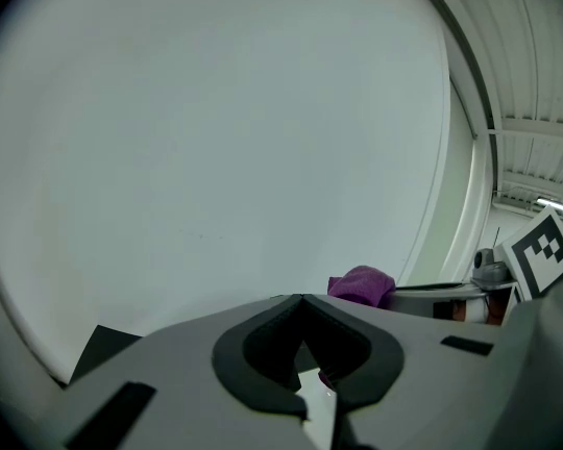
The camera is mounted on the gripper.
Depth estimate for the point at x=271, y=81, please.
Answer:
8.4 inches
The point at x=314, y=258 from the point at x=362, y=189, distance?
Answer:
8.0 inches
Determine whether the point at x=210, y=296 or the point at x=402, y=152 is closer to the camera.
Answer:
the point at x=210, y=296
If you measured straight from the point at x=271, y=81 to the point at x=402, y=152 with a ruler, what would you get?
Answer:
15.9 inches
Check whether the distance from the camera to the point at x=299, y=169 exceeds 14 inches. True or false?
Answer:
false
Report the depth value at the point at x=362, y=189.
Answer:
13.3 inches
